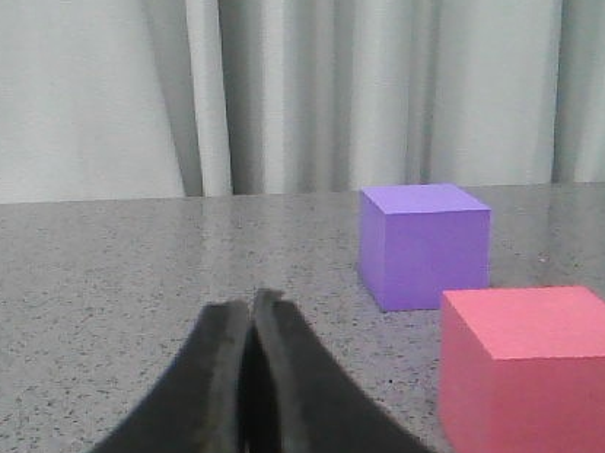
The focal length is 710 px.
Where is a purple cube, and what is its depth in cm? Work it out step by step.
Pixel: (426, 230)
Edge pixels: (359, 246), (489, 246)
Size in the image = 489 - 359 = 130 px
Physical size ~ 7.9 cm
Depth = focal length * physical size / size in the image = 710 * 7.9 / 130 = 43.1 cm
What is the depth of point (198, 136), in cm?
67.4
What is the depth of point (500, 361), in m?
0.241
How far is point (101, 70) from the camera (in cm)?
64.5
